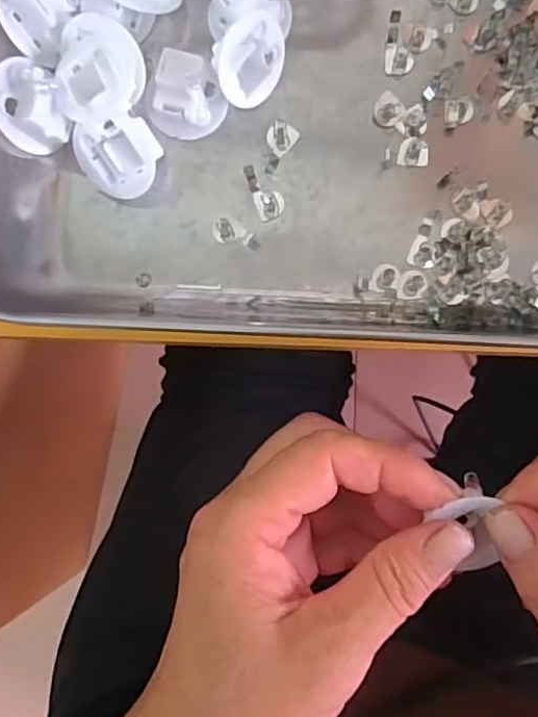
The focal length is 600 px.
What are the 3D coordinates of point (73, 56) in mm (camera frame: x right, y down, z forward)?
(-70, -110, 231)

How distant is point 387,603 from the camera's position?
16.6 cm

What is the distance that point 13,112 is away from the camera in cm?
23.2

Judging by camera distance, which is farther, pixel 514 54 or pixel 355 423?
pixel 355 423

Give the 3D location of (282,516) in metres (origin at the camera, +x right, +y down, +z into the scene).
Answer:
(0.004, 0.047, 0.175)

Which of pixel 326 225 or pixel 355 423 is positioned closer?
pixel 326 225

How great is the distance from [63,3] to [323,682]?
0.812 ft

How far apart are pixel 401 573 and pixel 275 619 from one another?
3.8cm

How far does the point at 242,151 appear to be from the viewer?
248 mm

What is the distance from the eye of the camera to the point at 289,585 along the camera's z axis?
174mm

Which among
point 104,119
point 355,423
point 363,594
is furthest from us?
point 355,423

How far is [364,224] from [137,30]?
4.77 inches

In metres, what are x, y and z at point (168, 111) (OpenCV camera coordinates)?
(-0.038, -0.096, 0.244)

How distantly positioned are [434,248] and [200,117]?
10.5 cm

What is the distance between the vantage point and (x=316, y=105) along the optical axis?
0.246m

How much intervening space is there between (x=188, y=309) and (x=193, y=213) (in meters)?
0.038

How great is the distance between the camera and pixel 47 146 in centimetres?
24.6

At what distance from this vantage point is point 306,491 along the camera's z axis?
6.97 inches

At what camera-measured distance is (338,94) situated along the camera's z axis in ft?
0.806

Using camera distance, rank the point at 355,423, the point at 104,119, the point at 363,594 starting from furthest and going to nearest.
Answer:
1. the point at 355,423
2. the point at 104,119
3. the point at 363,594

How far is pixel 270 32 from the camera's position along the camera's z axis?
23.3 centimetres

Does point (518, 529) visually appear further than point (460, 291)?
No

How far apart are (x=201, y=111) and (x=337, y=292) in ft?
0.291
